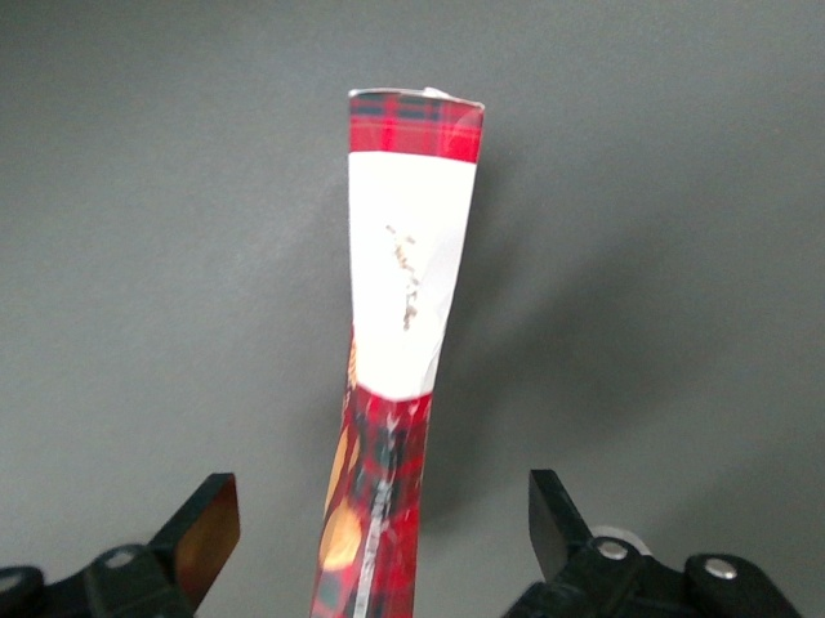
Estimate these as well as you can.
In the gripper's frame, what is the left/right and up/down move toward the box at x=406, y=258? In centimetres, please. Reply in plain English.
To line the gripper up with the box at x=406, y=258, it should move 0.9 cm to the right and 7.1 cm up.
